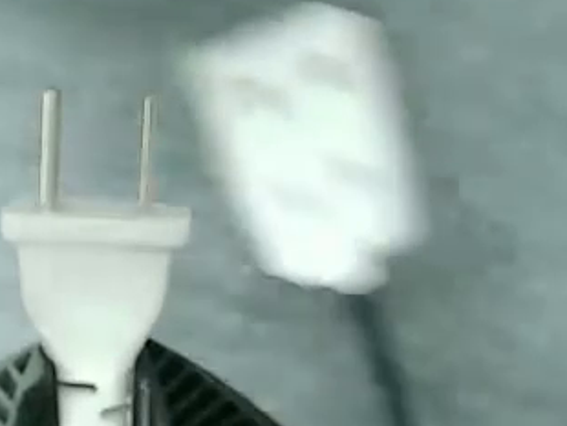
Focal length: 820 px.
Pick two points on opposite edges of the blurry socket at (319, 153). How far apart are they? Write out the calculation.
Actual span ≈ 4.1 cm
Endpoints: (219, 184), (406, 127)
Span in pixels = sqrt((406 - 219)^2 + (184 - 127)^2) = 195 px
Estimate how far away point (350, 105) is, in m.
0.15
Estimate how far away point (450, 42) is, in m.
0.17
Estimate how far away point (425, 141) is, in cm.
17.5
